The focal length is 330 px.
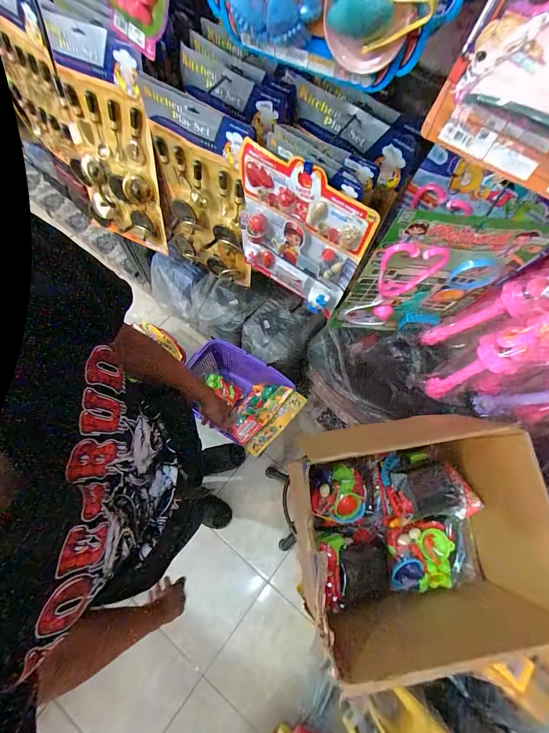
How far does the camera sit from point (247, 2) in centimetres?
36.4

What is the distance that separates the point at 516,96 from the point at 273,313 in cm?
102.4

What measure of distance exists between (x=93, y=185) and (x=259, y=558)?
4.975ft

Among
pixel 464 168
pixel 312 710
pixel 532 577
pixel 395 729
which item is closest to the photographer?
pixel 464 168

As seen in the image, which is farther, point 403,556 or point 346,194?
point 403,556

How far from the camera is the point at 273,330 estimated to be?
4.094ft

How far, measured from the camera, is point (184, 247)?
40.26 inches

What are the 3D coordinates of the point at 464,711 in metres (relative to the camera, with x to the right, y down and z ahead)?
(0.662, 1.202, 1.138)

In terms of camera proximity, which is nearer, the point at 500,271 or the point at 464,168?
the point at 464,168

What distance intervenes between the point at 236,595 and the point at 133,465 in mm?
1375

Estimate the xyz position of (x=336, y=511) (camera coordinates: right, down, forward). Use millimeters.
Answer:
(151, 356, 799)

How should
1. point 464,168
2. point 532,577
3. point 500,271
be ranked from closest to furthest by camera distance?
1. point 464,168
2. point 500,271
3. point 532,577

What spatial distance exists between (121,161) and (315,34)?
672 millimetres

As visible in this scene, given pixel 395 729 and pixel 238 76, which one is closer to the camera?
pixel 238 76

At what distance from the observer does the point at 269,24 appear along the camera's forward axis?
37.2 cm

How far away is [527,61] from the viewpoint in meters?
0.246

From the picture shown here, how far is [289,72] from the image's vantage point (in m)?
0.650

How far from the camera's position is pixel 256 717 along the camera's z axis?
50.20 inches

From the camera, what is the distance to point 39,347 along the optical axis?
0.549 metres

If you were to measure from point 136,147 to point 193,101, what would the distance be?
23.2 cm

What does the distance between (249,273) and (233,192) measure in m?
0.287

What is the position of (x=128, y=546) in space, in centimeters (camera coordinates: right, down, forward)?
(-16.6, 20.4, 36.5)

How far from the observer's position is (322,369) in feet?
4.347
